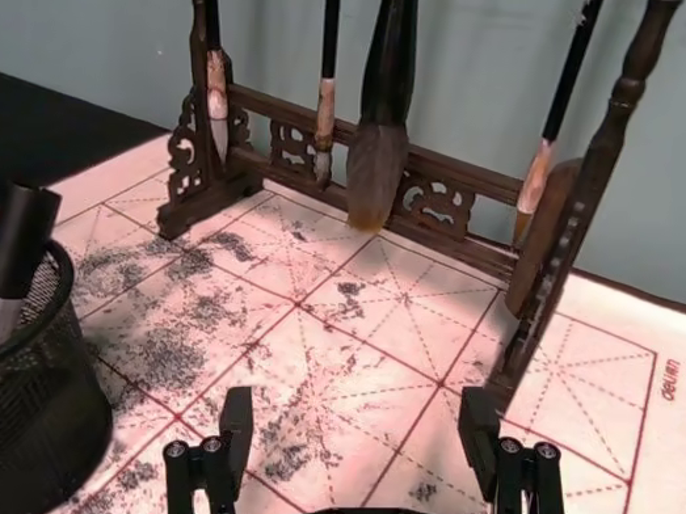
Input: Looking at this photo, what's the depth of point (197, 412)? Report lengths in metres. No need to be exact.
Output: It's roughly 0.26 m from the lens.
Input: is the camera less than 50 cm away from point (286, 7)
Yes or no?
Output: yes
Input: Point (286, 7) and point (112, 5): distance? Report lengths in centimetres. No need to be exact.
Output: Straight line: 21 cm.
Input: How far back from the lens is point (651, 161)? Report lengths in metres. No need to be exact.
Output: About 0.32 m from the camera.
